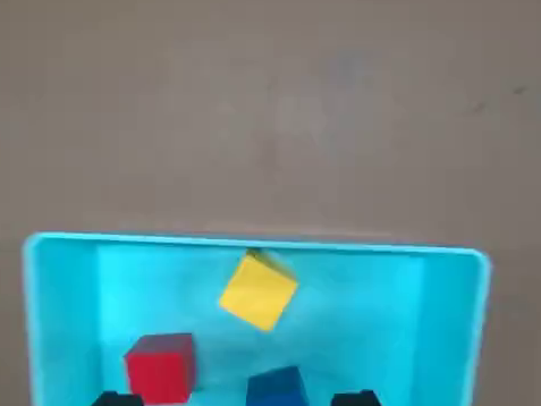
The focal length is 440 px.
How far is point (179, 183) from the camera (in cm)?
38.1
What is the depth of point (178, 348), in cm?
36.8
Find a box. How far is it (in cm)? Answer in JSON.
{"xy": [60, 236], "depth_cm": 29.7}
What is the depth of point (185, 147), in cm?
37.6
